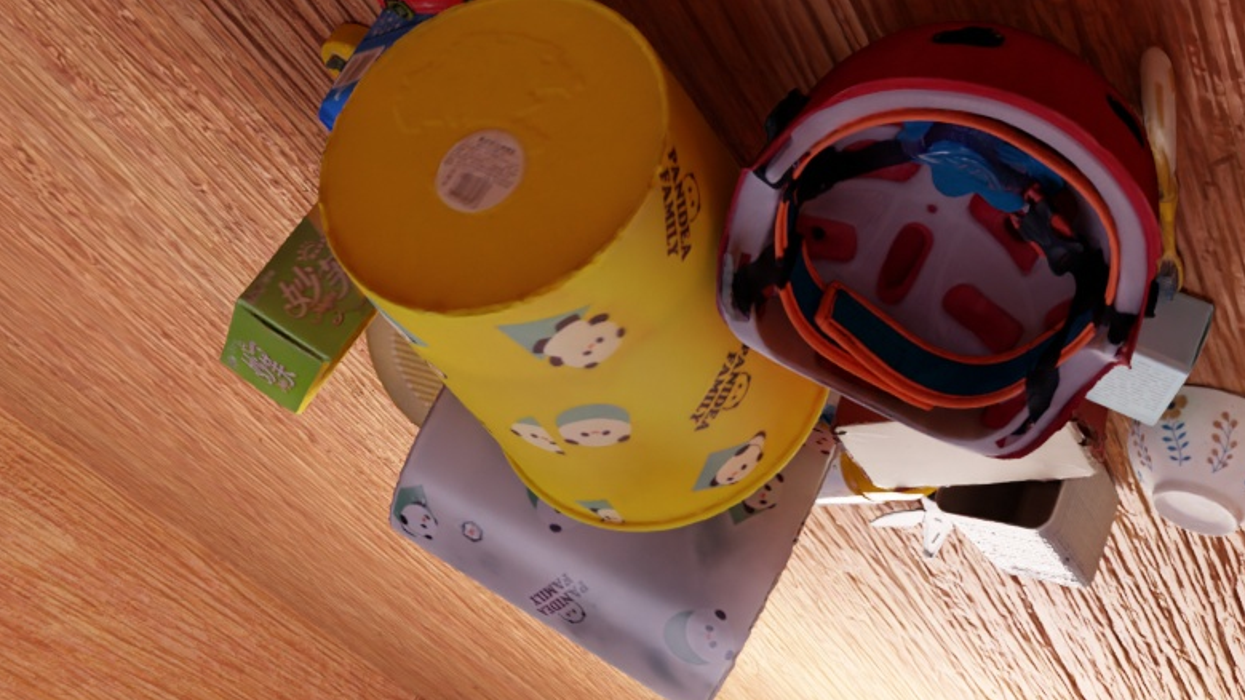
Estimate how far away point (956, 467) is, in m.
0.912
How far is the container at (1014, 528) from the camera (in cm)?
104.2
